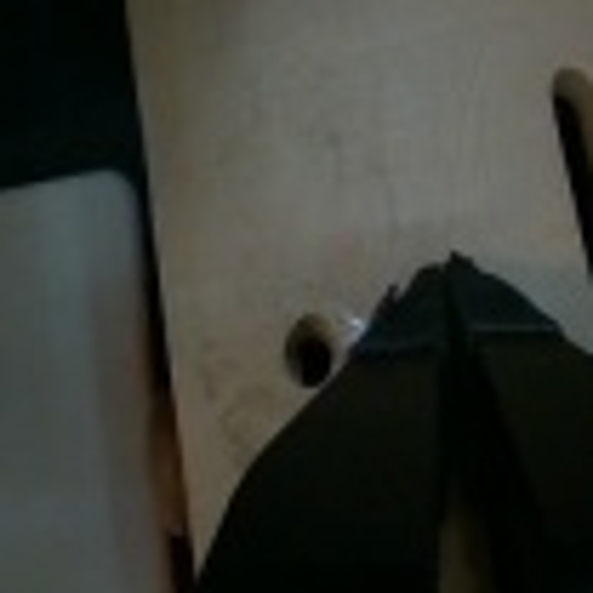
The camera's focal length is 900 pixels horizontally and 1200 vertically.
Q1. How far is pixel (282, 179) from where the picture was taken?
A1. ~143 millimeters

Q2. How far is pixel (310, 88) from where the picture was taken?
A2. ~145 millimeters

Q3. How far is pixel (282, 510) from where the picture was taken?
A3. ~84 millimeters

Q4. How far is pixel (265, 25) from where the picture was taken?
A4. ~147 millimeters

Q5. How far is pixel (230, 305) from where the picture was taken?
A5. ~140 millimeters

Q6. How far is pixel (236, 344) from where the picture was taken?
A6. ~139 millimeters

